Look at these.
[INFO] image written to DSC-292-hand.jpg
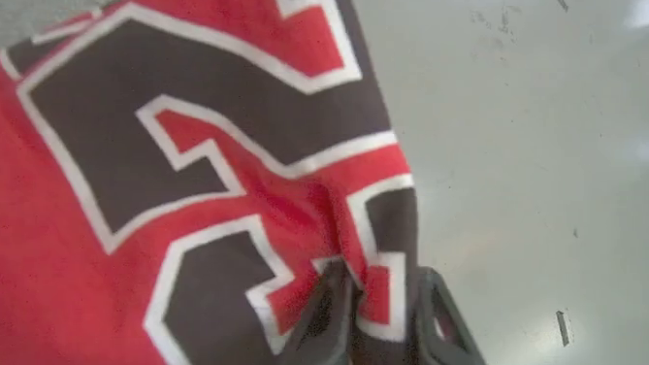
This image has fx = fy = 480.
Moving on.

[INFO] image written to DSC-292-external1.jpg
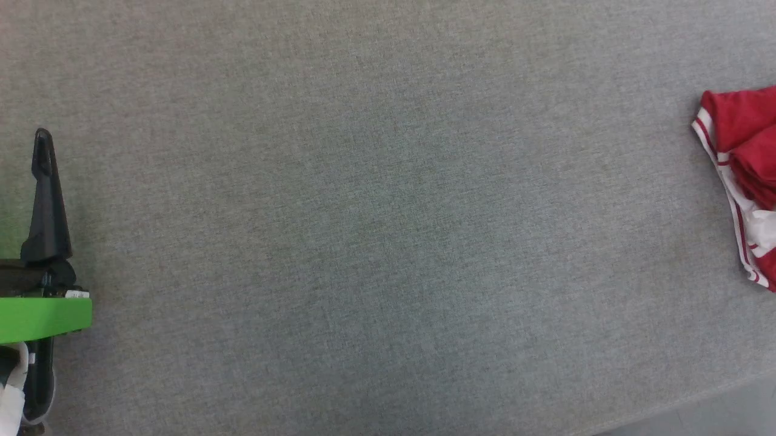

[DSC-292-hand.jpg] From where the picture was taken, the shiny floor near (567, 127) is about 29.2 inches away.
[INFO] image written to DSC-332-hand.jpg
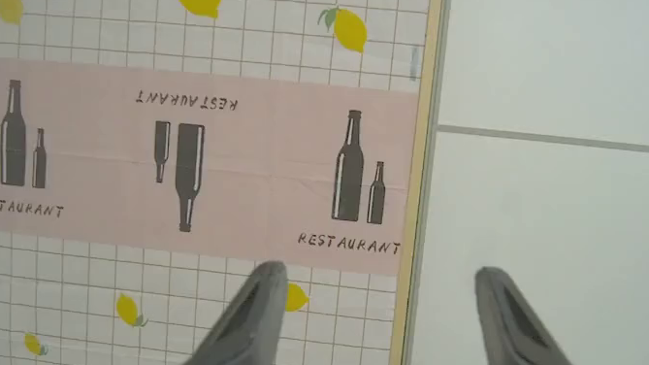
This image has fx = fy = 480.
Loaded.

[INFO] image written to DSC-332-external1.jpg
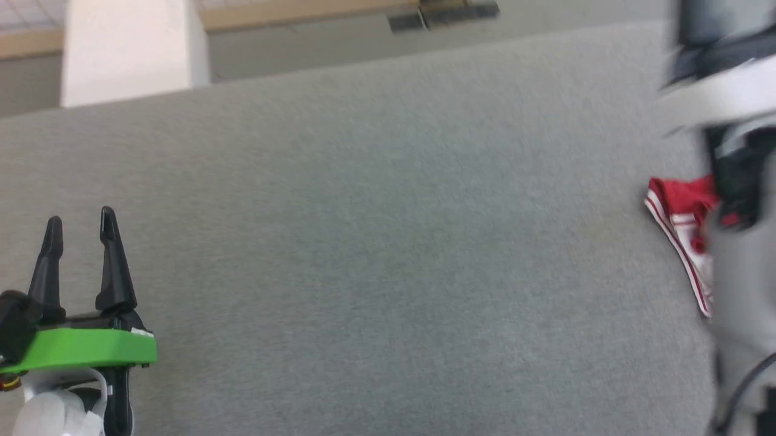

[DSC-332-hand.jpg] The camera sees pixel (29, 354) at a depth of 35.1 inches.
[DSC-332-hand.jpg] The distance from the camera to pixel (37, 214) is 34.9 inches.
